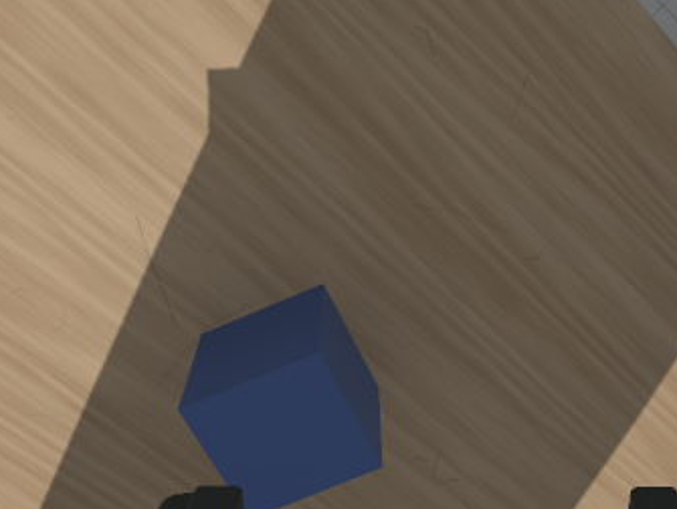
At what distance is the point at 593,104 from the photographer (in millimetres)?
207

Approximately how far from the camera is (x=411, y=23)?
0.201 metres

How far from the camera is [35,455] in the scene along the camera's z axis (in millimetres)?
250

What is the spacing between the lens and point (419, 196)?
0.715 ft

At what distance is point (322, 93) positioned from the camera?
208 mm

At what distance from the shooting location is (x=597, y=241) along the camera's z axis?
0.222 metres

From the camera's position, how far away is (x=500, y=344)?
23.5 cm

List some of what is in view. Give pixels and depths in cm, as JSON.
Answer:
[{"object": "cube", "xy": [283, 402], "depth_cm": 20.2}]

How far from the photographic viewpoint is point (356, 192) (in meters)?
0.218
